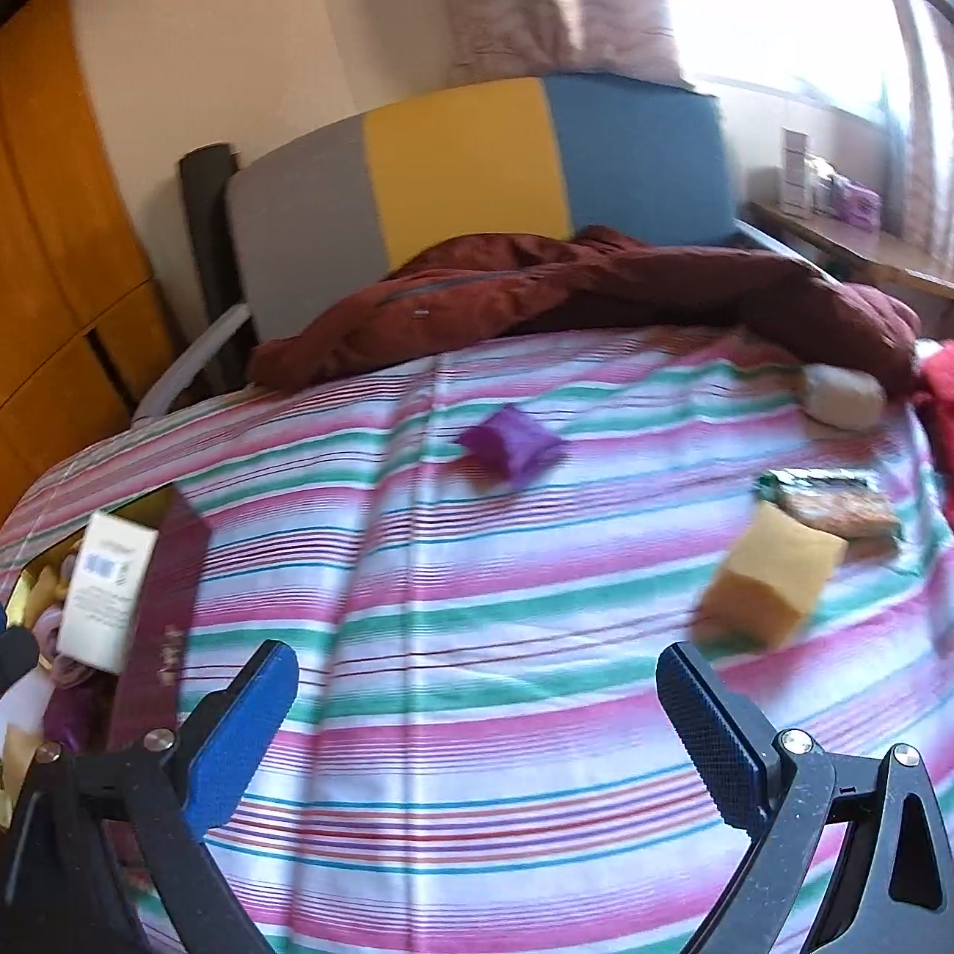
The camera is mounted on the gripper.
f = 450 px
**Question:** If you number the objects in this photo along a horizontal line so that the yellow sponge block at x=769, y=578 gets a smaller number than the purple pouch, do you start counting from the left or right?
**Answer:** right

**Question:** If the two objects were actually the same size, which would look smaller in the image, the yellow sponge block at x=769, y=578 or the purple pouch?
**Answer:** the purple pouch

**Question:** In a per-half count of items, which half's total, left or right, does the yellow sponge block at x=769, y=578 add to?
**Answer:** right

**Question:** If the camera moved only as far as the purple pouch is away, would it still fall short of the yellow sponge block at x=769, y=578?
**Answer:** no

